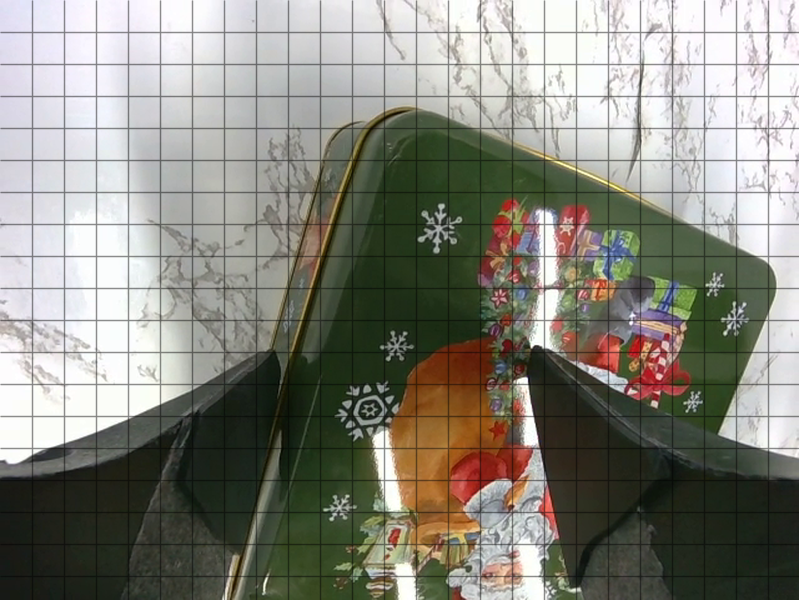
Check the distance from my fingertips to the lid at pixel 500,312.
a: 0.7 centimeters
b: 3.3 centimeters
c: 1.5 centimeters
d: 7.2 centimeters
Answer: b
